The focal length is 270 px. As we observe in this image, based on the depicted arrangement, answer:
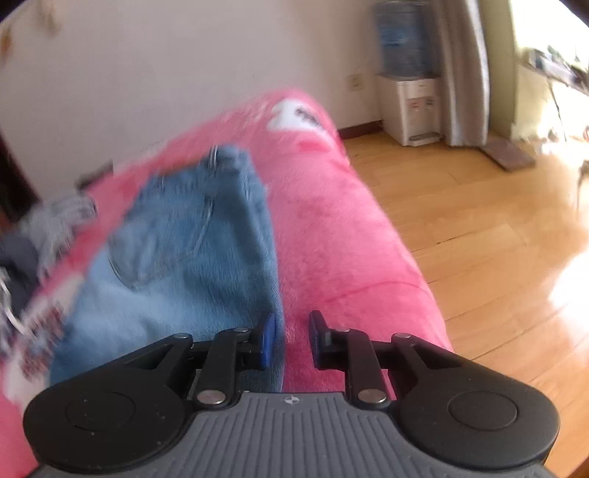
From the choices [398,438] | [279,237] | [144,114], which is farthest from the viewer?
[144,114]

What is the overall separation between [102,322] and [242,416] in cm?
16.3

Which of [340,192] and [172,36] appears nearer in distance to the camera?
[340,192]

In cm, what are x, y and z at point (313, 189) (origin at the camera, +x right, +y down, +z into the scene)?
(2.2, -6.5, 28.7)

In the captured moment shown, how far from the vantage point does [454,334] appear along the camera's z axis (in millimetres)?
583

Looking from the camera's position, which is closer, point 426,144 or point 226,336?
point 226,336

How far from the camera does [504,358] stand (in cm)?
48.5

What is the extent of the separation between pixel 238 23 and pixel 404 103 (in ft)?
2.834

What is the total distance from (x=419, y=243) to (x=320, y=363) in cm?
82.4

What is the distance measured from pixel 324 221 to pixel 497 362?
0.603 m

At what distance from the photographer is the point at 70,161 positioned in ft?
3.957

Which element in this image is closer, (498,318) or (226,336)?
(226,336)

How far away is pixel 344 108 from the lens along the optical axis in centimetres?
131.9

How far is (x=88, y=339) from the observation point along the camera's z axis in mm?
143

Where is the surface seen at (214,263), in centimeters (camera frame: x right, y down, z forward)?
(-6.2, 1.0, 21.3)

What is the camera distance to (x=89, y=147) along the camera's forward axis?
46.93 inches

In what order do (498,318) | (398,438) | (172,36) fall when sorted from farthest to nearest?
1. (172,36)
2. (498,318)
3. (398,438)

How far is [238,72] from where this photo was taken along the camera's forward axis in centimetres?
111.7

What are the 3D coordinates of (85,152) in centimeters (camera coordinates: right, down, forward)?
(-121.9, -58.0, 120.3)

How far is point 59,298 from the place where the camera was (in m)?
0.303

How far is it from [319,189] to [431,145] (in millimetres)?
1221

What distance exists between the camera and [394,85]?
1037 mm

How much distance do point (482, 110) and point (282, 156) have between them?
1137 mm
